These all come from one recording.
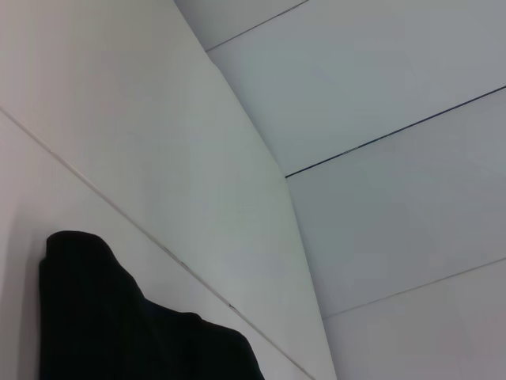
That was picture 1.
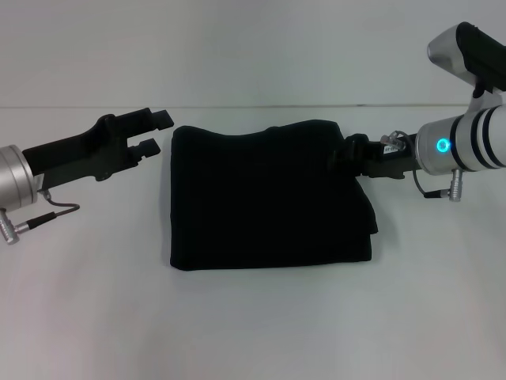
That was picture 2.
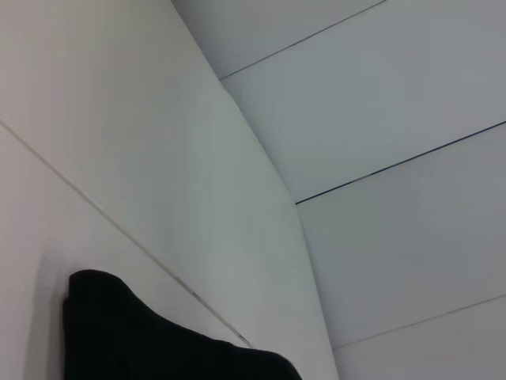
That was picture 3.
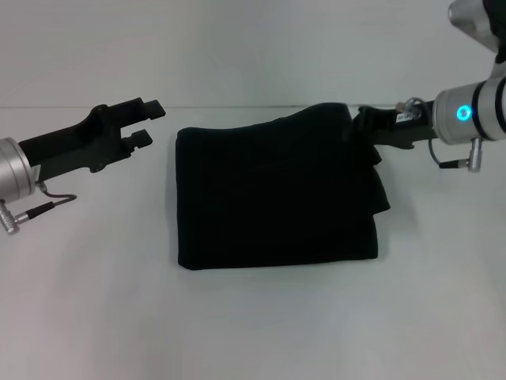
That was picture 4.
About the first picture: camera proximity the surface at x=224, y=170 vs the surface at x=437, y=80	surface at x=224, y=170
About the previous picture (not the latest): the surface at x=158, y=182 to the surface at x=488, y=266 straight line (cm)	69.5
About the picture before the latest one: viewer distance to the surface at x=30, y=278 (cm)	28.0
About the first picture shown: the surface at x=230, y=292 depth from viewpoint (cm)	56.0
